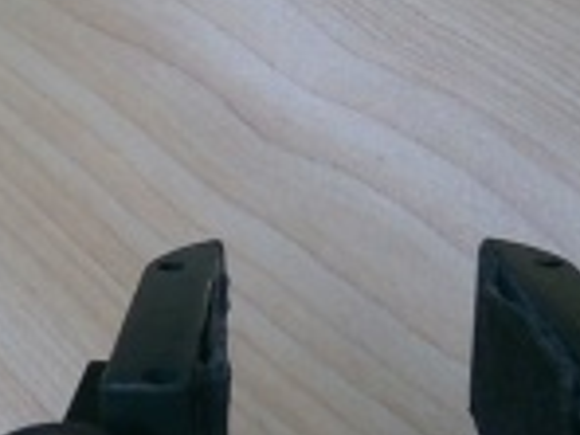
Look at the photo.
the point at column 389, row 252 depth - 6.6 in
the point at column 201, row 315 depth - 3.3 in
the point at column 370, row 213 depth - 6.8 in
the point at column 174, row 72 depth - 7.4 in
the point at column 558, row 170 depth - 6.8 in
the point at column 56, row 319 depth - 6.6 in
